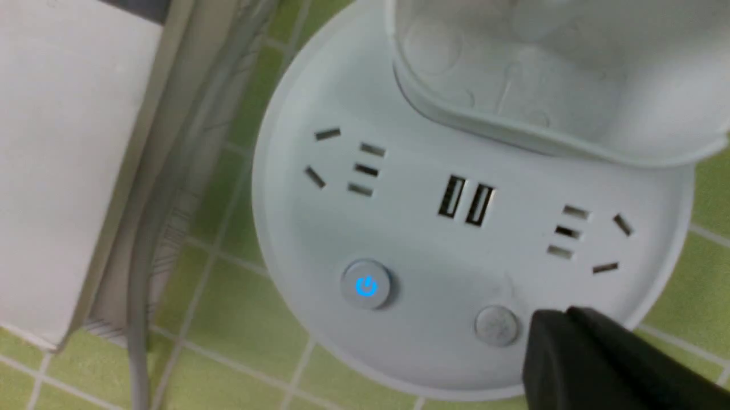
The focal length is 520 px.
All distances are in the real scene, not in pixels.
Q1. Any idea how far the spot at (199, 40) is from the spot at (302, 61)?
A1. Roughly 44 mm

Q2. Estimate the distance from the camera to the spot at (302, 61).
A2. Roughly 154 mm

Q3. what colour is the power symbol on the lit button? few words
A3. Bright blue

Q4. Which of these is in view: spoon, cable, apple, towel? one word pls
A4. Cable

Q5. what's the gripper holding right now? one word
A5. Nothing

